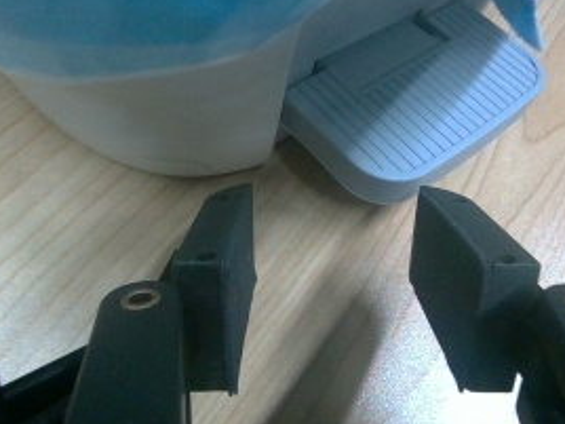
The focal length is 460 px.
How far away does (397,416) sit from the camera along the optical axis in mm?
106

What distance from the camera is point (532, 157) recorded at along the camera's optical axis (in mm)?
146

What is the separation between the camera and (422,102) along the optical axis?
0.113 meters

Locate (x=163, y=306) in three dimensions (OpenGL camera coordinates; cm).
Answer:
(-1.7, -1.4, -6.7)

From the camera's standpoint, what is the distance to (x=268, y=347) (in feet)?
0.364

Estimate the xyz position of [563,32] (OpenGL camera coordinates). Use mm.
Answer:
(112, 71, -178)

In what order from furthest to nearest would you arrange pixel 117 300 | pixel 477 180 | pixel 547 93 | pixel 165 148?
pixel 547 93, pixel 477 180, pixel 165 148, pixel 117 300

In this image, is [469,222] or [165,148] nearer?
[469,222]

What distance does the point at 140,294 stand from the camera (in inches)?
2.77

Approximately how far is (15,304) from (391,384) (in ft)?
0.301

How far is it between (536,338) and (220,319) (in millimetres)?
48

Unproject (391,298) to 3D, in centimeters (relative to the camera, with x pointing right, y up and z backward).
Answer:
(2.9, -2.3, -12.0)

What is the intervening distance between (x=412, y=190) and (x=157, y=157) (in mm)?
64

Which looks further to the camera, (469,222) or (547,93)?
(547,93)

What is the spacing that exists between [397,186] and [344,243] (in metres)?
0.028

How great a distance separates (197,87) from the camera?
0.088 meters

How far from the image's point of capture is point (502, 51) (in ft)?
0.410

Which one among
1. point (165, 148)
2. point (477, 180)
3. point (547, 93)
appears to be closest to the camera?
point (165, 148)

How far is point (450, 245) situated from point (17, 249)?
0.336 feet

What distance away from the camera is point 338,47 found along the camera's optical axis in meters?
0.118

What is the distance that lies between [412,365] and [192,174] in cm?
7.6

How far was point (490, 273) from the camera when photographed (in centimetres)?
6.9

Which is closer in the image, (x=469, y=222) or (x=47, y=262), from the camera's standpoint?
(x=469, y=222)
